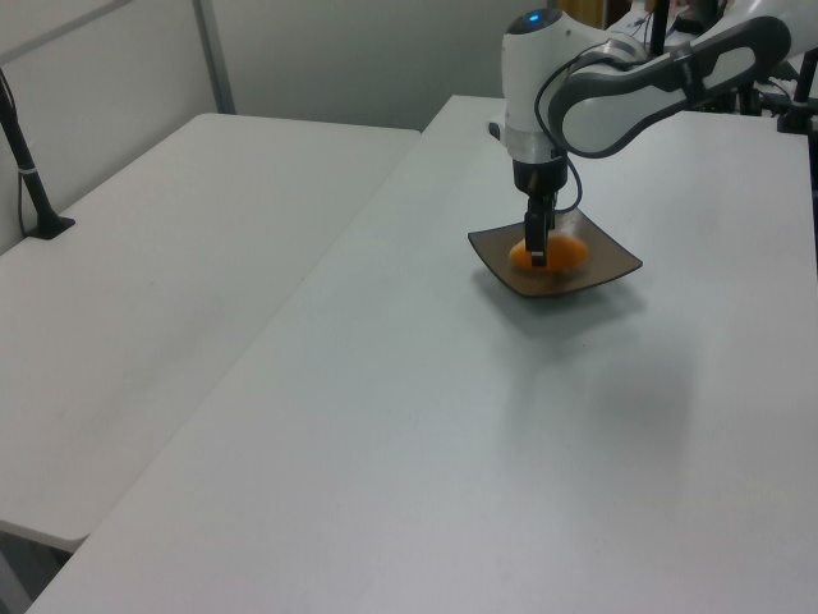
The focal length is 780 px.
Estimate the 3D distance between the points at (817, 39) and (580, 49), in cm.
25.6
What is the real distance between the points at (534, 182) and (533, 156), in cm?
4.5
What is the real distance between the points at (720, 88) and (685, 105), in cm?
3.8
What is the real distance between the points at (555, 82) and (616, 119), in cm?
12.6
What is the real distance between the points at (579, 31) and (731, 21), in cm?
18.6
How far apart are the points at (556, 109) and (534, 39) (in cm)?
9.9
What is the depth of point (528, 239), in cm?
109.1
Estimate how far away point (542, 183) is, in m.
1.065
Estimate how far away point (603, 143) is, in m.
0.893
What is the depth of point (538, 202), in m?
1.086
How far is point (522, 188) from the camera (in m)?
1.086
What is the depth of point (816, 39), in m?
0.812
